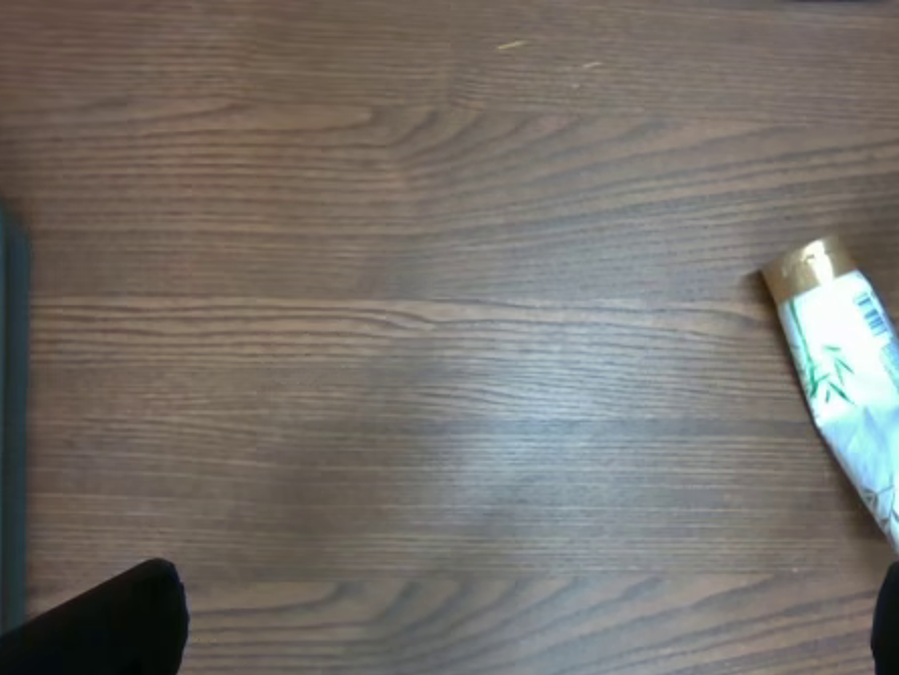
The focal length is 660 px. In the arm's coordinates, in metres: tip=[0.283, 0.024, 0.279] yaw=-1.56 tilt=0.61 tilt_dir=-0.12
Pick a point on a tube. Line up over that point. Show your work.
Tube: pixel (863, 393)
Going straight down, the gripper lands at: (469, 499)
Gap right in the image ≈ 0.218 m
Gap up in the image ≈ 0.061 m
Image right, in the arm's axes = (cos(yaw), sin(yaw)) = (cos(-1.56), sin(-1.56)) = (0.011, -1.000)
Image up, in the arm's axes = (-sin(yaw), cos(yaw)) = (1.000, 0.011)
Move = gap right * image right + gap up * image up = 0.218 * (0.011, -1.000) + 0.061 * (1.000, 0.011) = (0.063, -0.217) m
Goal = tip + move = (0.283, 0.024) + (0.063, -0.217) = (0.346, -0.193) m
Length of the move = sqrt(0.063^2 + (-0.217)^2) = 0.226 m
Lined up already (within 0.02 m)? 0.226 >= 0.02, so no
